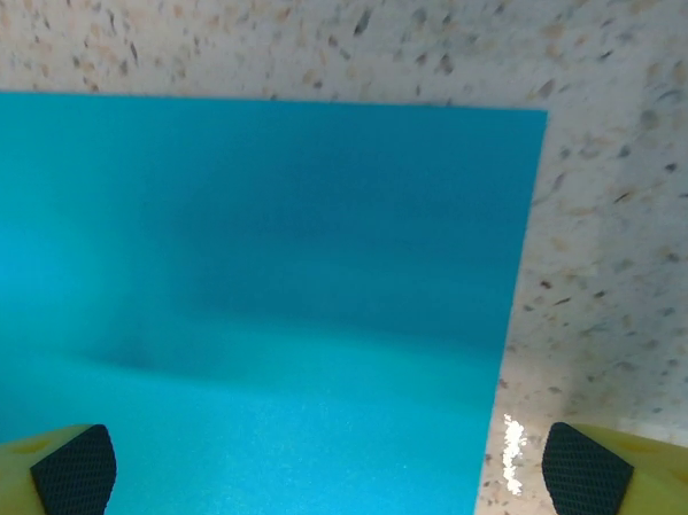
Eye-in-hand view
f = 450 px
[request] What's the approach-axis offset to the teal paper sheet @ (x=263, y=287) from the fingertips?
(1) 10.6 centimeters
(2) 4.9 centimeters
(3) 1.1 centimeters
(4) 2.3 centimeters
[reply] (4)
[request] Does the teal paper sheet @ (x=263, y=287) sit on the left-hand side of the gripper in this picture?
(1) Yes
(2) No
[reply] (1)
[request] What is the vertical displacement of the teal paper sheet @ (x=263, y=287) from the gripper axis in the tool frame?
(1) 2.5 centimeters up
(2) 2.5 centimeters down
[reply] (1)
